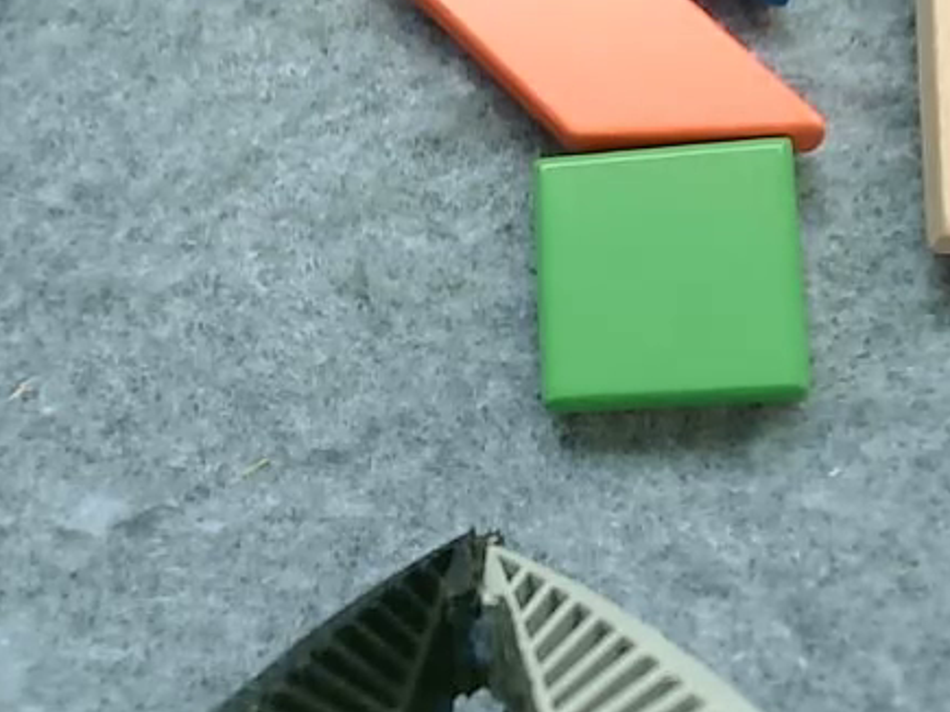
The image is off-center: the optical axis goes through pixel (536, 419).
Q1. With axes x right, y down, z forward, give the vector in meters that goes from the camera to the green square.
A1. (0.018, -0.019, 0.130)

